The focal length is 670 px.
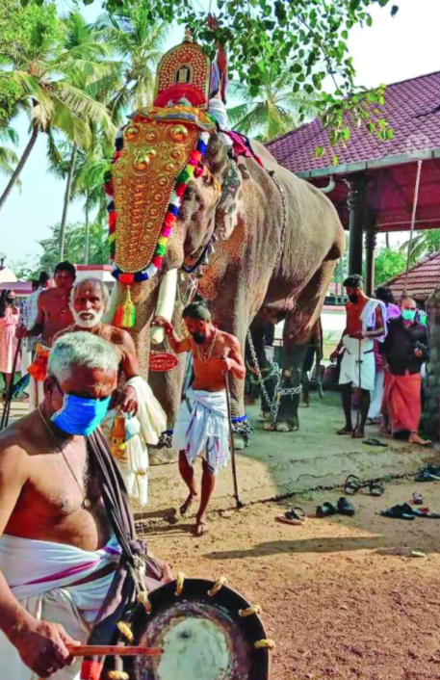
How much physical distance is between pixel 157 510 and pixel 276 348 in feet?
17.1

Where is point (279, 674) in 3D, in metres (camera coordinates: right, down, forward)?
(0.26, 1.44, 2.88)

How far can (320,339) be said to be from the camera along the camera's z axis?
9.93m

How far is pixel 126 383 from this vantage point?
3756mm

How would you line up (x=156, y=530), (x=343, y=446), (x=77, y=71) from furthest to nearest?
(x=77, y=71)
(x=343, y=446)
(x=156, y=530)

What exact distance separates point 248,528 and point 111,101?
2470 centimetres

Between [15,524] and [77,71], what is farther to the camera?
[77,71]

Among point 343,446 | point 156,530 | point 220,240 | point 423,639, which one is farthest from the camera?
point 343,446

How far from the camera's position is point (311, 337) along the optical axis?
31.0 ft

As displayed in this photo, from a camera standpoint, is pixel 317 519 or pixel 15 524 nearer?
pixel 15 524

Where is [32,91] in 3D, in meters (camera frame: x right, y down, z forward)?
(-5.10, -6.76, 18.17)

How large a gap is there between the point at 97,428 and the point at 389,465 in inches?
205

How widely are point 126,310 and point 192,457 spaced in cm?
118

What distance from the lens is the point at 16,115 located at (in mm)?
20562

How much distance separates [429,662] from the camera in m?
3.02

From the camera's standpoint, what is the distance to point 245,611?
1932mm

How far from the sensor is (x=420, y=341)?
25.8 feet

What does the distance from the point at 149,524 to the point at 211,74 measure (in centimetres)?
375

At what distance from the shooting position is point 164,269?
4.41 metres

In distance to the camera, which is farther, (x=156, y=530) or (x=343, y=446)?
(x=343, y=446)

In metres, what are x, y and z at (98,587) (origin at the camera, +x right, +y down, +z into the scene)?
(-0.38, 0.76, 2.07)

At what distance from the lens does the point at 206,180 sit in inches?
198

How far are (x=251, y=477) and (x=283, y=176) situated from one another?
137 inches
